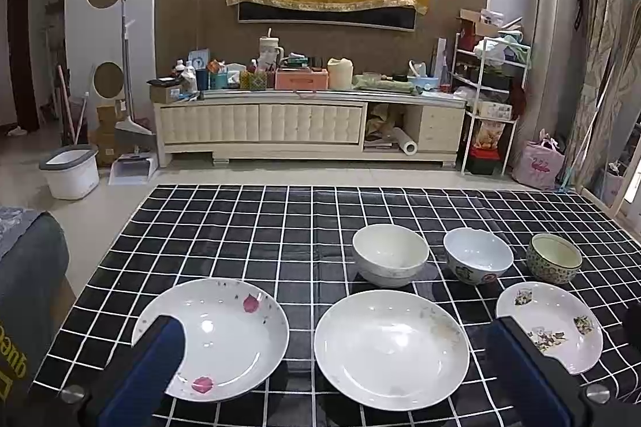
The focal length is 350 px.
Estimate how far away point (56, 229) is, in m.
0.646
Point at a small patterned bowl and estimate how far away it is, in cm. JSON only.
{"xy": [556, 267], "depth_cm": 47.7}
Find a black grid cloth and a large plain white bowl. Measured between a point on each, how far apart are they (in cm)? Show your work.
Black grid cloth: pixel (286, 240), depth: about 59.7 cm
Large plain white bowl: pixel (389, 254), depth: about 54.5 cm
Gap across the image: about 16.7 cm
Depth gap = 59.7 - 54.5 = 5.2 cm
Total distance = sqrt(gap across the image^2 + depth gap^2) = sqrt(16.7^2 + 5.2^2) = 17.5 cm
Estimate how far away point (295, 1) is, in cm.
173.3
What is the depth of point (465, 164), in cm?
201.1
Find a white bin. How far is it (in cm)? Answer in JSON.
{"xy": [71, 173], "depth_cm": 138.4}
